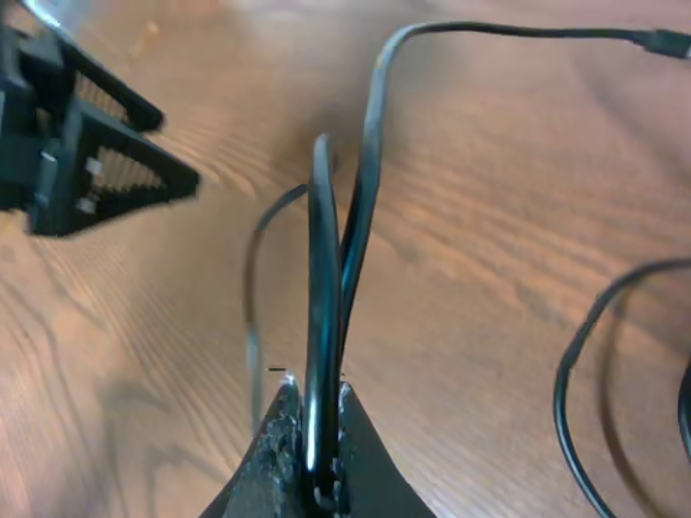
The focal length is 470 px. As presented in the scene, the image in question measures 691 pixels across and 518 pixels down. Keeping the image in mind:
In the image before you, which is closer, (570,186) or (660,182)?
(660,182)

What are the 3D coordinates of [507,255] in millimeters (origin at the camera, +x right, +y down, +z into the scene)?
(93, -2, 280)

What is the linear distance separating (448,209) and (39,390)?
0.436 m

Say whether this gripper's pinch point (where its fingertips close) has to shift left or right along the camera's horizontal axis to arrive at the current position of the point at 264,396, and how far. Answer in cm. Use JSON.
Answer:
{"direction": "left", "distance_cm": 4.8}

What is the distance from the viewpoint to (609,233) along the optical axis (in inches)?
10.16

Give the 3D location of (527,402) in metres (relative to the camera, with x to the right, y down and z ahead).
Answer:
(0.089, 0.071, 0.238)

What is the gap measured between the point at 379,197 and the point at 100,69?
205 millimetres

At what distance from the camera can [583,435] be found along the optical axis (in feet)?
0.725

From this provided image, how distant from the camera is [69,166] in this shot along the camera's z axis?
0.198 metres

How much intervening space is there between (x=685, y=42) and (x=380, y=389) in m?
0.270

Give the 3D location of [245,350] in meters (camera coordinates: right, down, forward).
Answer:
(-0.074, 0.068, 0.342)

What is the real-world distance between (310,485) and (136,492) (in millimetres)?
336

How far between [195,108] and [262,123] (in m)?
0.143

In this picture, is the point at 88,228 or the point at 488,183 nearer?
the point at 88,228

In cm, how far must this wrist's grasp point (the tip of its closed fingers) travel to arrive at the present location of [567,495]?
17.4

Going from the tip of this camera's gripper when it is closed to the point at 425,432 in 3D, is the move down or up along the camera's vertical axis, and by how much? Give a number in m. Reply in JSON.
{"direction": "down", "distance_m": 0.059}

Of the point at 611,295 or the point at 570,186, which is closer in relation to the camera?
the point at 611,295

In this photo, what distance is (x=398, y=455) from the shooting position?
0.256 metres

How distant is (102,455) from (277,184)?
10.58 inches

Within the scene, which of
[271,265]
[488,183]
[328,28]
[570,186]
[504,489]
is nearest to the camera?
[504,489]

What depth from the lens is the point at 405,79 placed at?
39.6cm

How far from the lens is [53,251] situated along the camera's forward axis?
1.899 ft

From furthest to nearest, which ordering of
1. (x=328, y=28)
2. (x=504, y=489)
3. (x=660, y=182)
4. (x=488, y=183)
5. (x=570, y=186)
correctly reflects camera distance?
(x=328, y=28) → (x=488, y=183) → (x=570, y=186) → (x=660, y=182) → (x=504, y=489)

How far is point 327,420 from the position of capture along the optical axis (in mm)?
76

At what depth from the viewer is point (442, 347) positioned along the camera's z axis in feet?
0.893

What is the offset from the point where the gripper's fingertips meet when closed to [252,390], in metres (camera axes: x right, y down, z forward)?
(-0.057, 0.058, 0.227)

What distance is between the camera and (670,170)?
0.259 meters
